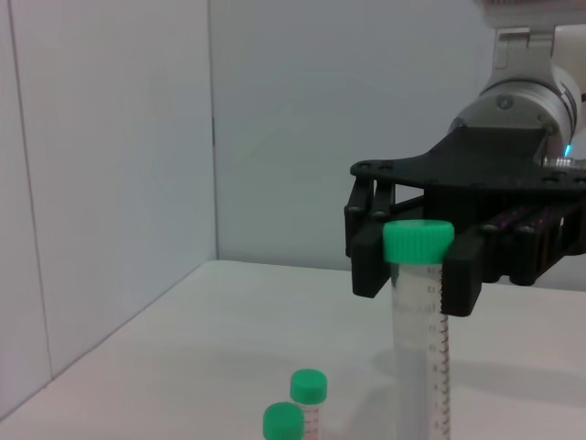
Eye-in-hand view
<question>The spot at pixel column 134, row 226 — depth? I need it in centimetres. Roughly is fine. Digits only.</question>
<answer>65</answer>
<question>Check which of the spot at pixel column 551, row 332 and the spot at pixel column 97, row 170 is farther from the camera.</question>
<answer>spot at pixel column 551, row 332</answer>
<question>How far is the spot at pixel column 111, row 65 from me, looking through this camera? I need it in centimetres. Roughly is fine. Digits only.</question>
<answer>58</answer>
